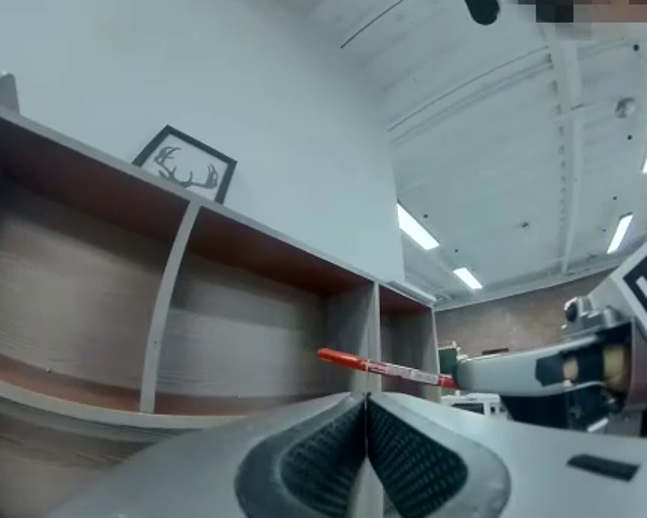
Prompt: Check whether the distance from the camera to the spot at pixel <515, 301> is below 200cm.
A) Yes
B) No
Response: B) No

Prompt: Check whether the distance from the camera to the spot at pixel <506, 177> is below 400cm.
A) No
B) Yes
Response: B) Yes

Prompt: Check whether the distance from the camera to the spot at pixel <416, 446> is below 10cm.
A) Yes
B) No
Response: A) Yes

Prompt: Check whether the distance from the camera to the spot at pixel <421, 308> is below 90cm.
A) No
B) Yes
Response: B) Yes

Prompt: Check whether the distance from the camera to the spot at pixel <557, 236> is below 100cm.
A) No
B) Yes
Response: A) No

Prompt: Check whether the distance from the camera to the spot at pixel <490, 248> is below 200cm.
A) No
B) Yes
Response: A) No

